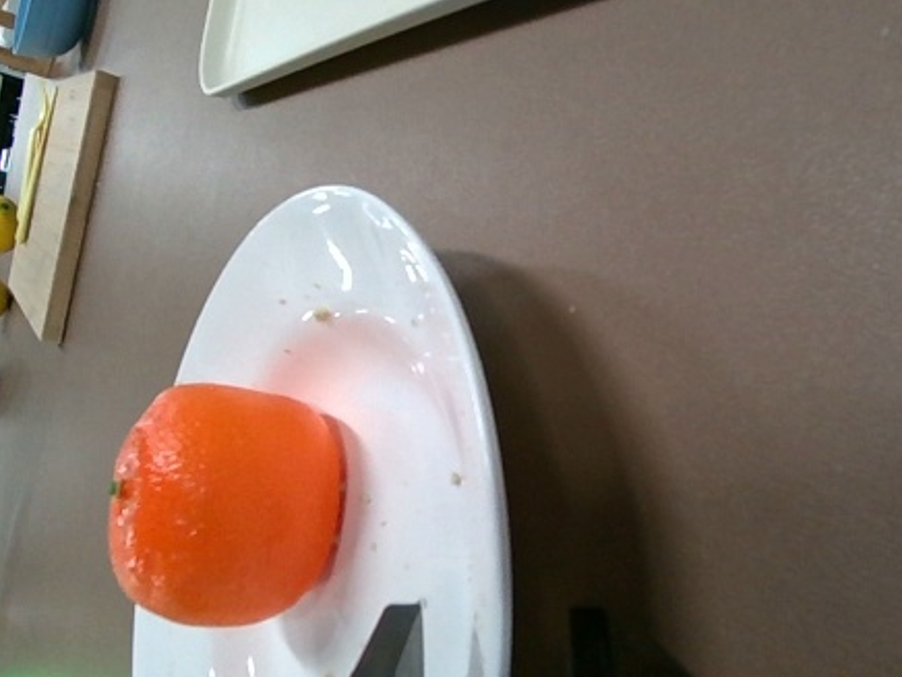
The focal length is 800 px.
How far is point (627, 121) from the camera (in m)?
0.18
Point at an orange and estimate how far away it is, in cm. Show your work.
Position in the image: (228, 483)
Opposite edges: (212, 624), (240, 388)
Size in the image = √((240 − 212)² + (624 − 388)²) = 238 px
Real size ≈ 6.9 cm
Distance from the camera = focal length × real size / size in the image = 800 × 6.9 / 238 = 23.2 cm
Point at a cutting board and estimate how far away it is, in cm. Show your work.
Position in the image: (44, 261)
Opposite edges: (27, 320), (79, 75)
Size in the image = √((79 − 27)² + (320 − 75)²) = 250 px
Real size ≈ 24.1 cm
Distance from the camera = focal length × real size / size in the image = 800 × 24.1 / 250 = 77.1 cm
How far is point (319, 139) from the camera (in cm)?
31.8
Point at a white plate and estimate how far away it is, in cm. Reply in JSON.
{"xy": [334, 313], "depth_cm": 24.4}
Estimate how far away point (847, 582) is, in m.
0.13
